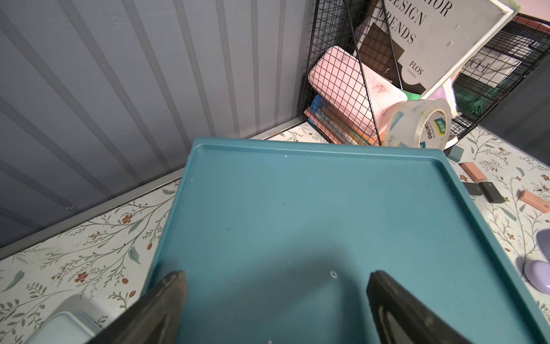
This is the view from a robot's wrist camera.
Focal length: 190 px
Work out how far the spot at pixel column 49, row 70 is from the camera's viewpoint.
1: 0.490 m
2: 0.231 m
2
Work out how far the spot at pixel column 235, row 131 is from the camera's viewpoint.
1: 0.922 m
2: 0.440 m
2
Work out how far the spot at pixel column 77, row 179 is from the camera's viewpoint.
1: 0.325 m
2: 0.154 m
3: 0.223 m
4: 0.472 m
1
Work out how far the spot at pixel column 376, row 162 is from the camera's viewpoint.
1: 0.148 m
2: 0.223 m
1
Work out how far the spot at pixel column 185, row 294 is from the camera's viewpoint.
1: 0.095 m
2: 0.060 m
1
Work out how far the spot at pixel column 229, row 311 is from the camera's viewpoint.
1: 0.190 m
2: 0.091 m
2
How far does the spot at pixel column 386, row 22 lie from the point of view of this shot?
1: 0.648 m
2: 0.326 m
2
